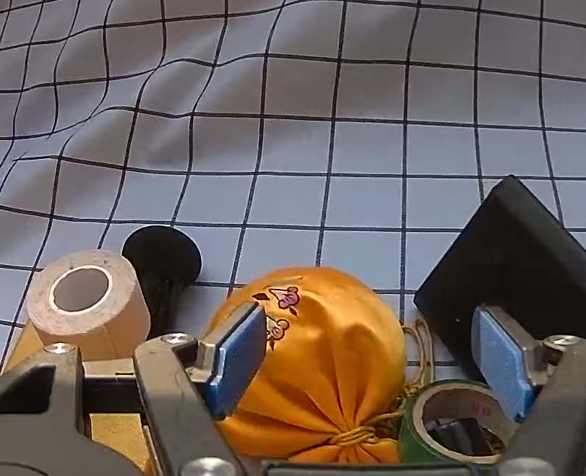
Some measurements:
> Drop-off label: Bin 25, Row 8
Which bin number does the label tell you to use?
The label says to use bin 25.
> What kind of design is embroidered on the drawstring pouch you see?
Floral
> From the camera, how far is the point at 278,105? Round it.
About 12 in
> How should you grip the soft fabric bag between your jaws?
Gently, without snagging its cord
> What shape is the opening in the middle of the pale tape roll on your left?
Round, like a circle
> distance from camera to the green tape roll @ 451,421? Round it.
About 7 in
